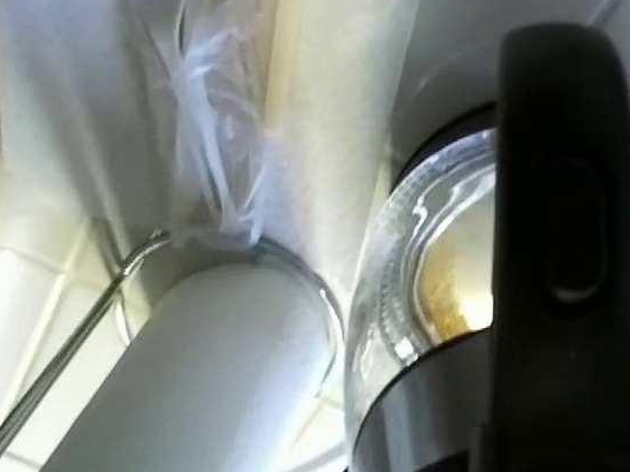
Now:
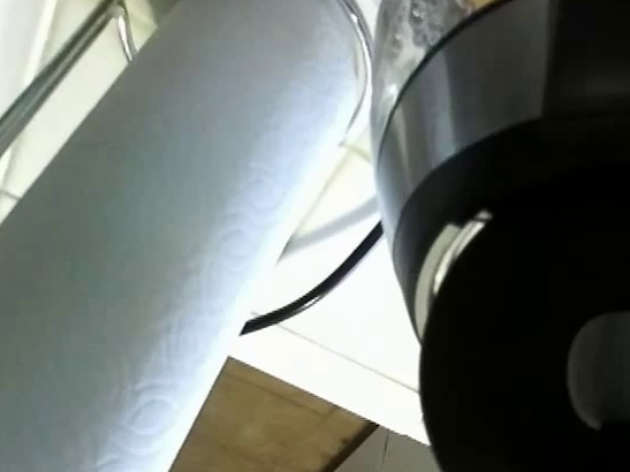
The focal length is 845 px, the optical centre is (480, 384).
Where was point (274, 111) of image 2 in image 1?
[257, 388]
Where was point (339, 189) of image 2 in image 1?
[312, 434]
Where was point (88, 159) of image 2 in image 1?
[92, 449]
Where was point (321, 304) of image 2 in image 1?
out of view
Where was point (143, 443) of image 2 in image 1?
out of view
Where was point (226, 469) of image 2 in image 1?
out of view
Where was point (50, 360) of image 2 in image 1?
out of view
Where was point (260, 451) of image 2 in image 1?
out of view
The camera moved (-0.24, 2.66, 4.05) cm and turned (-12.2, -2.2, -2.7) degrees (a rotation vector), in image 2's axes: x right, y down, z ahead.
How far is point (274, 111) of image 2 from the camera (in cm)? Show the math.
In image 1: (257, 388)
Lens distortion: small
With the camera's turn undone = (257, 388) rotated by (12.2, 2.2, 2.7) degrees = (291, 196)
Disparity in y = 196 - 111 = 85 px
Pixels from centre = 196 - 384 = -188 px
Depth = (focal length × move down - pixels from centre × move ahead) / disparity = (845 × 2.66 - (-188) × 4.05) / 85 = (2247.7 - (-761.4)) / 85 = 3009.1 / 85 = 35.4 cm
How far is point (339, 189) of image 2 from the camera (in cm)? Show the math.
In image 1: (312, 434)
Lens distortion: small
With the camera's turn undone = (312, 434) rotated by (12.2, 2.2, 2.7) degrees = (346, 246)
Disparity in y = 246 - 189 = 57 px
Pixels from centre = 246 - 384 = -138 px
Depth = (focal length × move down - pixels from centre × move ahead) / disparity = (845 × 2.66 - (-138) × 4.05) / 57 = (2247.7 - (-558.9)) / 57 = 2806.6 / 57 = 49.2 cm
